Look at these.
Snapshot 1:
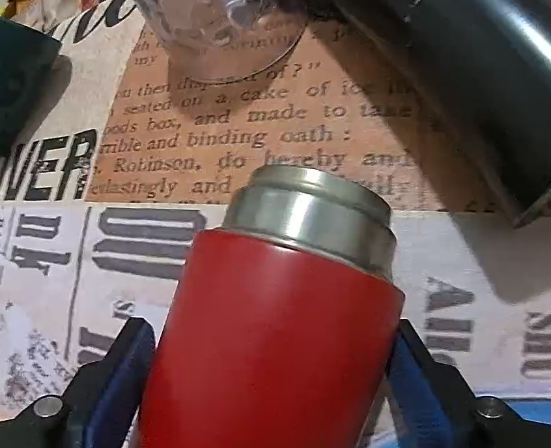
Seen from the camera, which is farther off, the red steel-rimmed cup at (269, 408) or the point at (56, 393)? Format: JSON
{"estimate": "point at (56, 393)"}
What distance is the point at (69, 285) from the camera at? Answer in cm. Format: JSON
{"estimate_cm": 18}
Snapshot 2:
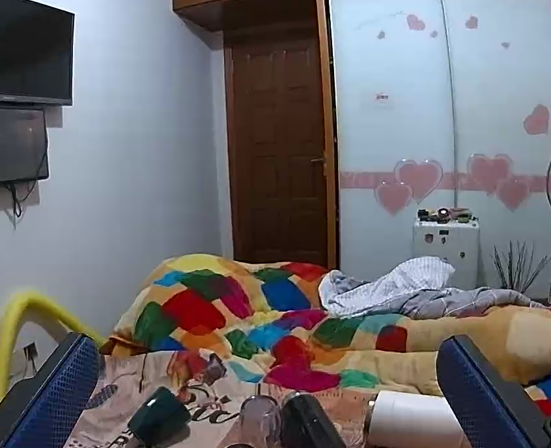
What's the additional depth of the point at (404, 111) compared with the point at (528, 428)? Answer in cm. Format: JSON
{"estimate_cm": 217}
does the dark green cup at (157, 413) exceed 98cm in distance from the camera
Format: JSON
{"estimate": false}
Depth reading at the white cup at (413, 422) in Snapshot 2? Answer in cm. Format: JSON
{"estimate_cm": 47}
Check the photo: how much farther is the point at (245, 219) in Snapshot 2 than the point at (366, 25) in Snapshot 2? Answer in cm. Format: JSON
{"estimate_cm": 112}
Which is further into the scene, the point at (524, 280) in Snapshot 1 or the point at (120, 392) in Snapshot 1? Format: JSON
{"estimate": "point at (524, 280) in Snapshot 1"}
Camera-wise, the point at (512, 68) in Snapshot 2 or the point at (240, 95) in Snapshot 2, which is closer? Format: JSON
{"estimate": "point at (512, 68) in Snapshot 2"}
